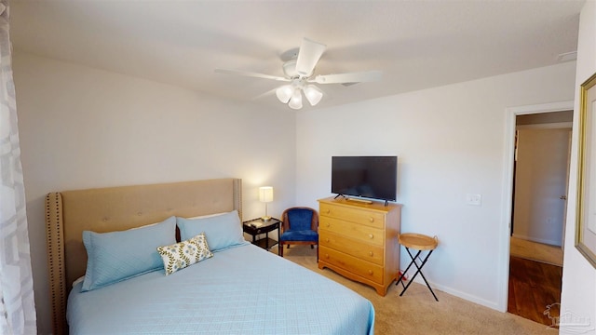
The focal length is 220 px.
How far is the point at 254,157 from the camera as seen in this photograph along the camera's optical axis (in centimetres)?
344

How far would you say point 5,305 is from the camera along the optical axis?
3.06ft

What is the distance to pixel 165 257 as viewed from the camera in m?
1.95

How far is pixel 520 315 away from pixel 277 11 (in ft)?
11.3

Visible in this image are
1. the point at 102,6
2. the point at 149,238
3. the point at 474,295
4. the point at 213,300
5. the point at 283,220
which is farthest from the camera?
the point at 283,220

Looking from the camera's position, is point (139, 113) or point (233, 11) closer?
point (233, 11)

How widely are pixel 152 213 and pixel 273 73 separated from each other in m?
1.90

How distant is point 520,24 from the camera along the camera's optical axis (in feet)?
4.52

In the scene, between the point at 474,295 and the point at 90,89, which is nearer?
the point at 90,89

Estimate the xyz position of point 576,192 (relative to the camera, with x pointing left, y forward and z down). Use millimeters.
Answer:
(-1439, 1158, 127)

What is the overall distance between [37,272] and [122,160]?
1071 millimetres

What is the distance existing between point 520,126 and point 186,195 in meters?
5.20

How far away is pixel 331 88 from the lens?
265 centimetres

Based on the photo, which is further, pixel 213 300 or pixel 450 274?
pixel 450 274

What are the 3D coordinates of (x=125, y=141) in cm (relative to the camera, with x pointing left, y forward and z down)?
(174, 227, -26)

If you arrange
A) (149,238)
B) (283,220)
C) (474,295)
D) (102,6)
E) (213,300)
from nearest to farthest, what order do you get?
(102,6) < (213,300) < (149,238) < (474,295) < (283,220)

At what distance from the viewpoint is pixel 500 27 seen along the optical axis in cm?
141

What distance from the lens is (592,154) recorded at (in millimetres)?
1010

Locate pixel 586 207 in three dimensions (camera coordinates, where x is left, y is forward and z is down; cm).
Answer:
(-138, 108, 19)

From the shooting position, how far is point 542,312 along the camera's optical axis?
2.27 meters

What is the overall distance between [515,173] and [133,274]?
6077mm

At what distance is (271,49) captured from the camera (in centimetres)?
168

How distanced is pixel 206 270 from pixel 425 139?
2.79m
